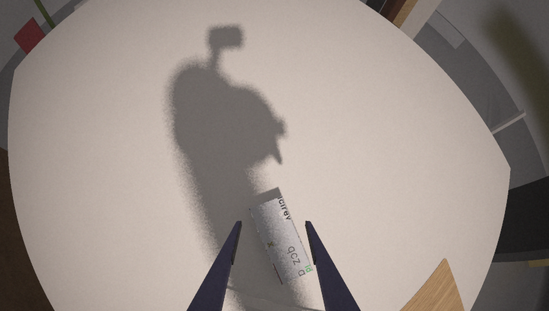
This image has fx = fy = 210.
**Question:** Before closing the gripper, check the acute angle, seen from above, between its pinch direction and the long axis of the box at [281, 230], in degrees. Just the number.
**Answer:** 68

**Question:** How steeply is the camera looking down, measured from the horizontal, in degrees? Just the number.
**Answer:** 70

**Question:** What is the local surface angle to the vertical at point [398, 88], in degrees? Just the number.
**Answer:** 90

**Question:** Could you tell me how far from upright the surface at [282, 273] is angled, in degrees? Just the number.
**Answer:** 90

